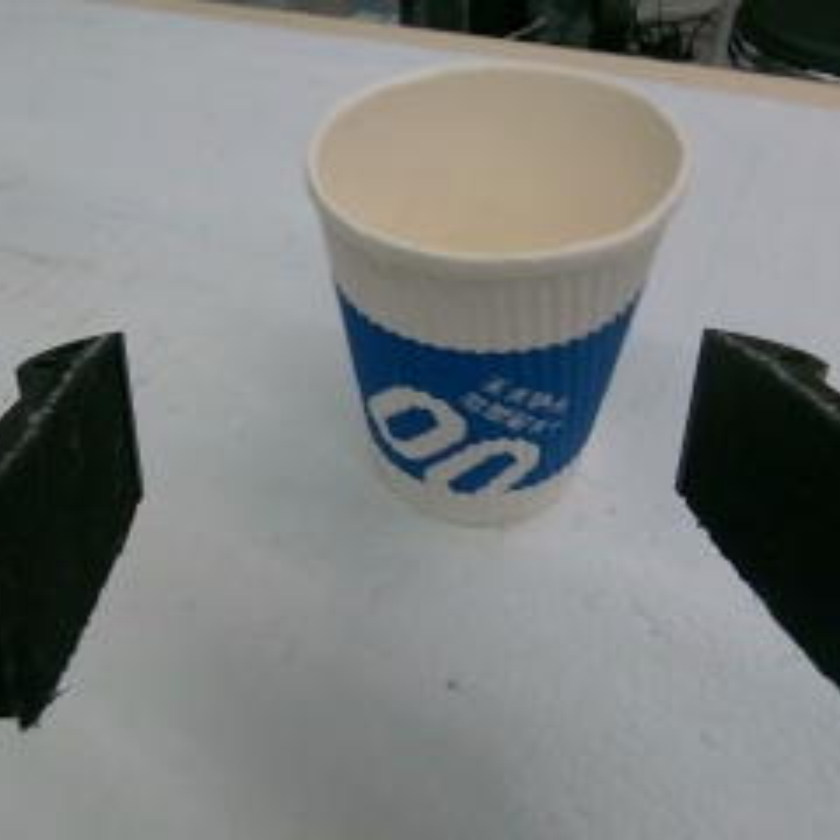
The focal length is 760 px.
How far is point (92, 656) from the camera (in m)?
0.181
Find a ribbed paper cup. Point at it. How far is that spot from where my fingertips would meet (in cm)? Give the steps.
Where the fingertips would meet: at (410, 476), depth: about 11.2 cm
Ribbed paper cup: at (495, 169), depth: about 18.5 cm
Ahead = object depth - fingertip depth = 18.5 - 11.2 = 7.3 cm
Right of the fingertips: about 2.7 cm
Down from the fingertips: about -7.0 cm
Straight-line distance = sqrt(ahead^2 + right^2 + down^2) = sqrt(7.3^2 + 2.7^2 + (-7.0)^2) = 10.5 cm
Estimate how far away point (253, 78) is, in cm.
40.8
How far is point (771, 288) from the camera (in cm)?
25.2
